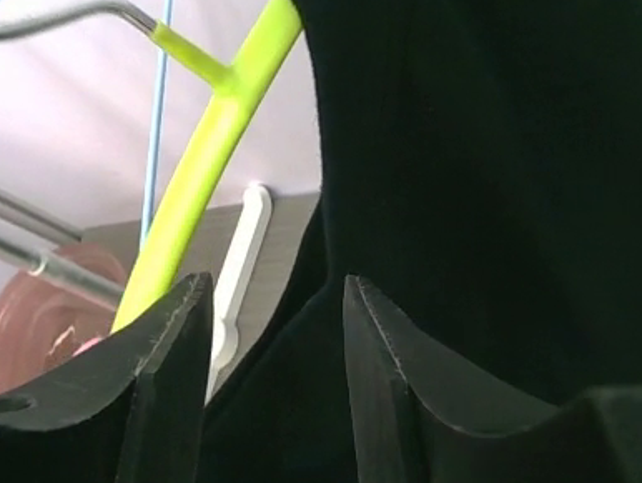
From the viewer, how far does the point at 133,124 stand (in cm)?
67.8

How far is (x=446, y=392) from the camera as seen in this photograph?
0.271ft

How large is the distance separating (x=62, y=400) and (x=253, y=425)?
102 mm

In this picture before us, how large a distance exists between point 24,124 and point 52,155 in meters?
0.070

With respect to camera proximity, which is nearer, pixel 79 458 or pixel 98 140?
pixel 79 458

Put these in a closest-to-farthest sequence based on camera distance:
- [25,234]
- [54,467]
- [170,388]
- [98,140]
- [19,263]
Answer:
[54,467] → [170,388] → [19,263] → [98,140] → [25,234]

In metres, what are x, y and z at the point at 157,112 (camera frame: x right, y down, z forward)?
(-0.164, -0.129, 0.638)

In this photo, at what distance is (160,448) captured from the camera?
88mm

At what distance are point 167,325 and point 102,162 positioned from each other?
706mm

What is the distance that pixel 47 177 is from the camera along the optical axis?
821 mm

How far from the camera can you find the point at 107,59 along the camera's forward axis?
22.73 inches

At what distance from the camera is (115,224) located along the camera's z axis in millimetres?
933

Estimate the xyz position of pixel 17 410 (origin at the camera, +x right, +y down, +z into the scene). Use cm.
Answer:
(-3.3, 1.9, 7.1)

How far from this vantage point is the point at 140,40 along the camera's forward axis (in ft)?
1.796

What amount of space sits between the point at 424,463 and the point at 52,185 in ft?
2.829

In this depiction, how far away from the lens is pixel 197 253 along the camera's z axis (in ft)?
2.685

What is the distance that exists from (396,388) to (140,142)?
0.673 metres

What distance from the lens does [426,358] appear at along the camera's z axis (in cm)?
9.6

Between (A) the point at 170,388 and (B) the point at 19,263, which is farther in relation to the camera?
(B) the point at 19,263

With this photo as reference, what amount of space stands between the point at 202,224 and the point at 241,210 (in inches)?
2.53

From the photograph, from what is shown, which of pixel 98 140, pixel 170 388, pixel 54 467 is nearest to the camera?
pixel 54 467

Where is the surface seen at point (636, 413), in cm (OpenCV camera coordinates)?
(1.7, 0.9, 3.5)
